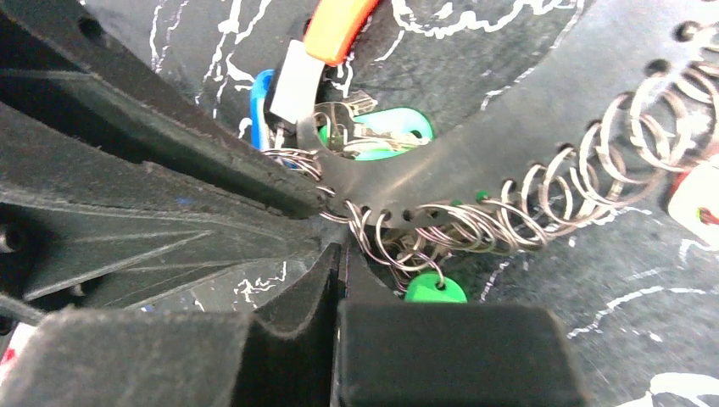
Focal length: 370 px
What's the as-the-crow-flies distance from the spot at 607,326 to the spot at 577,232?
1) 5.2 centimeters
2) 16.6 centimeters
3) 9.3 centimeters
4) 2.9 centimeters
4)
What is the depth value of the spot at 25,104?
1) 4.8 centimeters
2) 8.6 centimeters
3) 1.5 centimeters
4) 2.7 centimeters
2)
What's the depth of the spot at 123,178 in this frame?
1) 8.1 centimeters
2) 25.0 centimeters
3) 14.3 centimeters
1)
